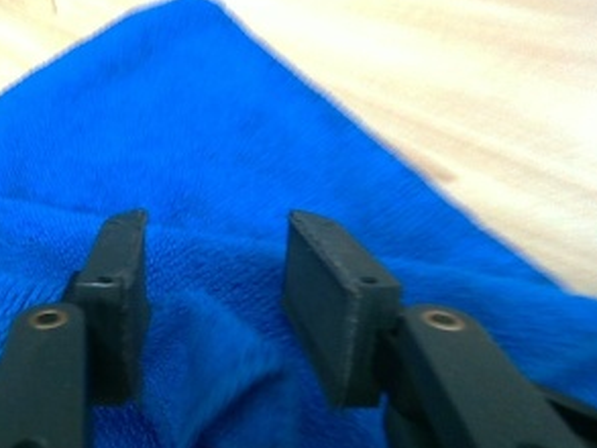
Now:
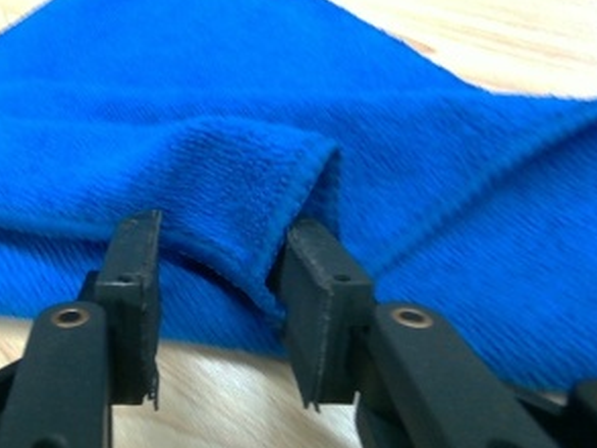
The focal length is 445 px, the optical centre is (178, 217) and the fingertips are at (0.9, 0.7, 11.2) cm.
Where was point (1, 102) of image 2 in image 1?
out of view
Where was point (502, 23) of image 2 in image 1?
[532, 147]
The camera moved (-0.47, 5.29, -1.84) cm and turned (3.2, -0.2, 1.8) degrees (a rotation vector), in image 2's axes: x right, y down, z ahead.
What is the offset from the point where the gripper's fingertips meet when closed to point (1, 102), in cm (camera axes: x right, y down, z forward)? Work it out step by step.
In image 1: out of view, so can't triangulate
Estimated depth ~ 16.1 cm
Right of the camera = (x - centre x) * depth / focal length = (1 - 178) * 16.1 / 445 = -6.4 cm
Down from the camera = (y - centre y) * depth / focal length = (102 - 217) * 16.1 / 445 = -4.2 cm
Offset = (right, down, depth) - fingertips = (-6.4, -4.2, 16.1) - (0.9, 0.7, 11.2) = (-7.3, -4.9, 4.9) cm
Would the fingertips close on that exact spot? no
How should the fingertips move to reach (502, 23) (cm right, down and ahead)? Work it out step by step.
In image 1: (532, 147)
Lens distortion: small
Without the rotation = (532, 147) rotated by (-3.2, 0.2, -1.8) degrees = (530, 161)
Shift in y = 161 - 23 = 138 px
Pixels from centre = 161 - 217 = -56 px
Depth = (focal length * move down - pixels from centre * move ahead) / shift = (445 * 5.29 - (-56) * (-1.84)) / 138 = (2354.05 - 103.04) / 138 = 2251.01 / 138 = 16.3 cm
Right of the camera ~ 12.0 cm
Down from the camera ~ -7.2 cm
Offset = (right, down, depth) - fingertips = (12.0, -7.2, 16.3) - (0.9, 0.7, 11.2) = (11.1, -7.9, 5.1) cm
Would the fingertips close on that exact spot? no
